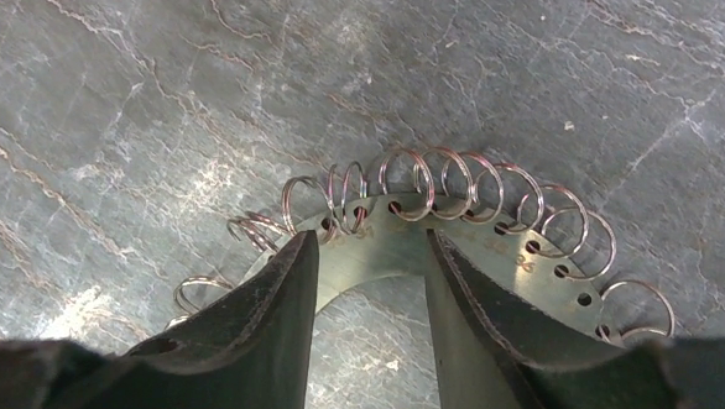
[request] When you look at this photo, can you tell me which of the two, pixel [677, 164] or pixel [572, 347], is positioned farther away from the camera that took it? Reply in plain English.
[reply] Of the pair pixel [677, 164] and pixel [572, 347], the one farther out is pixel [677, 164].
[request] Depth to pixel [389, 235], please. Reply in plain English.
[reply] The estimated depth of pixel [389, 235] from the camera is 6.9 in.
[request] Distance between pixel [572, 347] and pixel [625, 101] please
Reply in plain English.
[reply] The real-world distance between pixel [572, 347] and pixel [625, 101] is approximately 4.4 in.
[request] When you look at this picture and think about how far things are from the camera, which would you say is nearer, pixel [22, 218] or pixel [625, 101]? Reply in plain English.
[reply] Of pixel [22, 218] and pixel [625, 101], the one in front from the camera's view is pixel [625, 101].
[request] How far off is pixel [360, 355] from pixel [441, 3]? Reply in plain English.
[reply] The 3D distance between pixel [441, 3] and pixel [360, 355] comes to 4.7 in.
